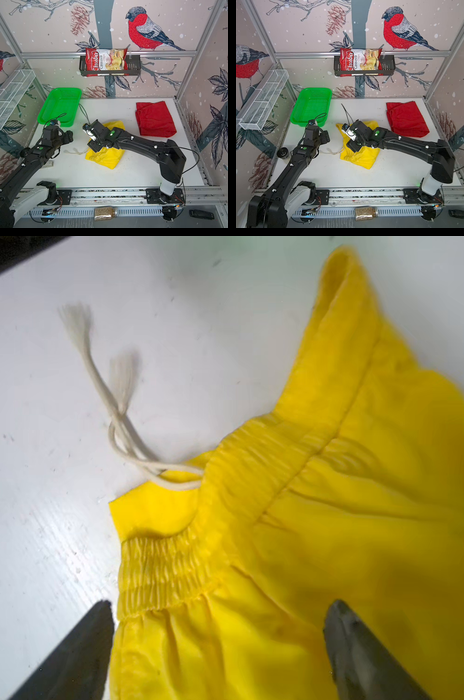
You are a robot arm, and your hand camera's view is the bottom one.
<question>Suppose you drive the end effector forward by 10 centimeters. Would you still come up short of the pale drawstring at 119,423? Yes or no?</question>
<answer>Yes.</answer>
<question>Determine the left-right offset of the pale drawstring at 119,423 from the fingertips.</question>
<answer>Maybe 7.9 centimeters left.</answer>
